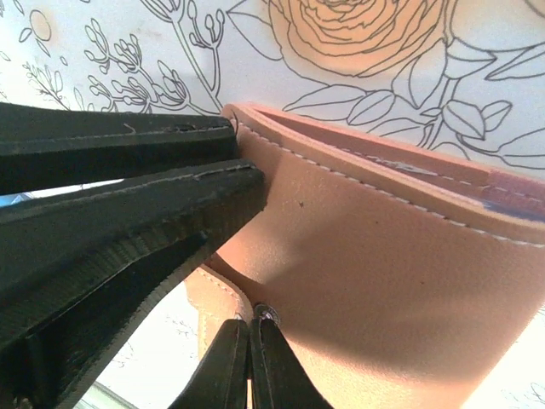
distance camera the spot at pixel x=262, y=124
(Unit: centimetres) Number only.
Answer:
7.8
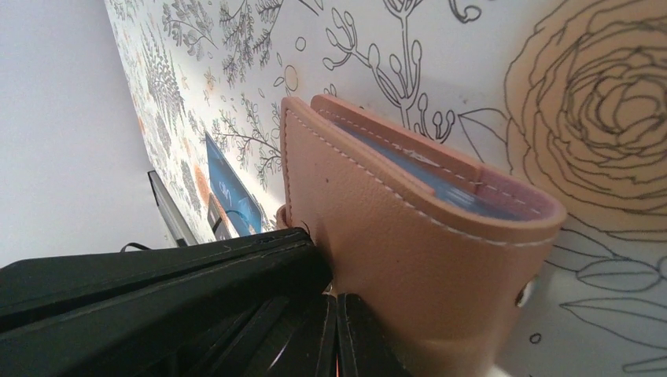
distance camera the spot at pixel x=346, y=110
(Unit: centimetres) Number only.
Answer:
9.5
